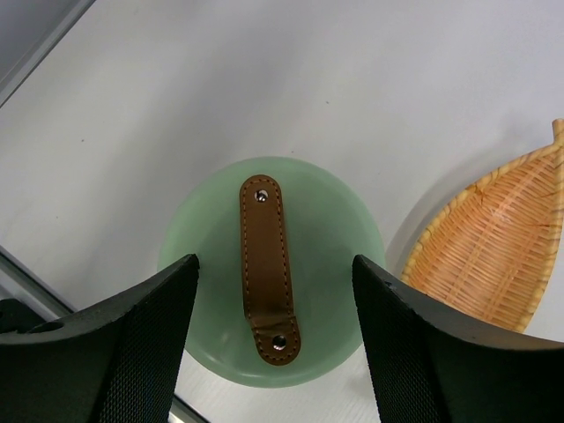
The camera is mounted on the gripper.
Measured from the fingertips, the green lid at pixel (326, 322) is 4.0 cm away.
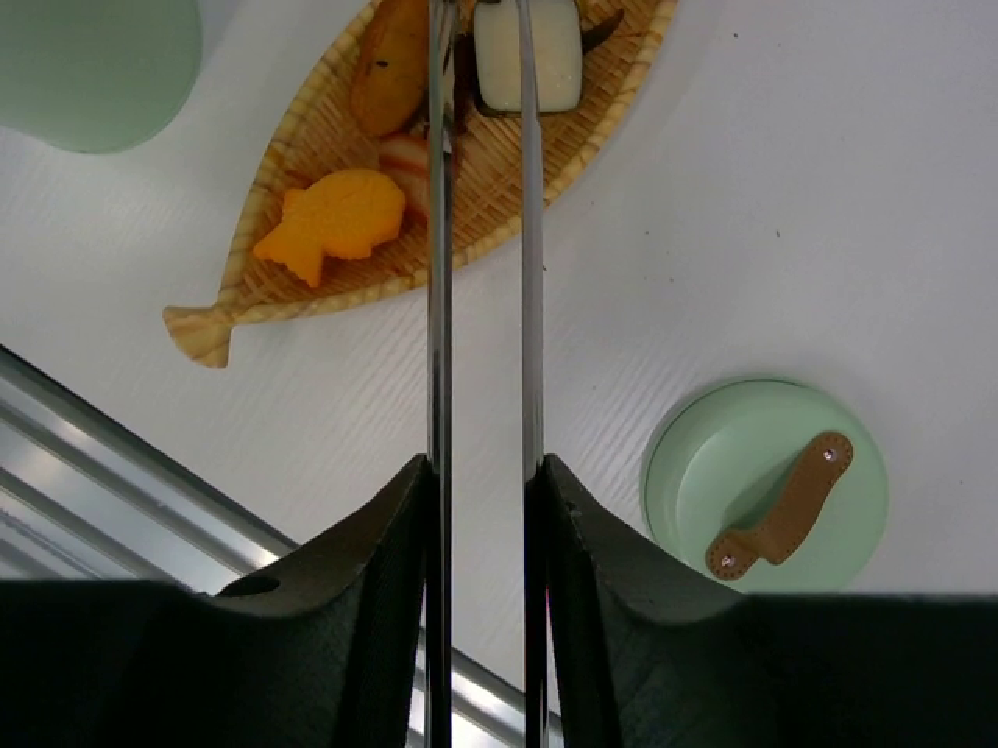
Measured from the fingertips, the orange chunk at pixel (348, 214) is 14.2 cm away.
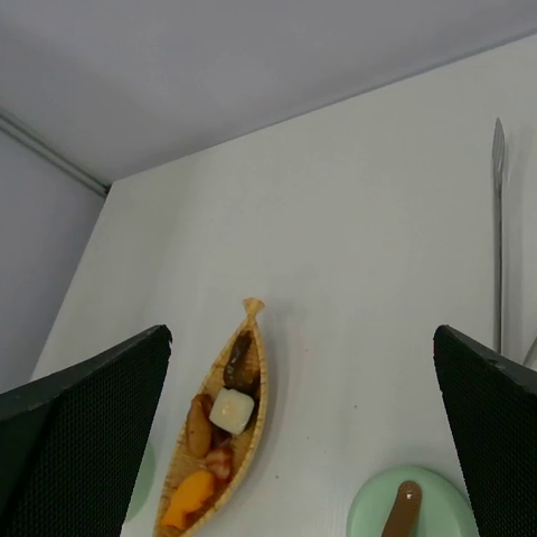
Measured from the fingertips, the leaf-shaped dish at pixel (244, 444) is 35.8 cm away.
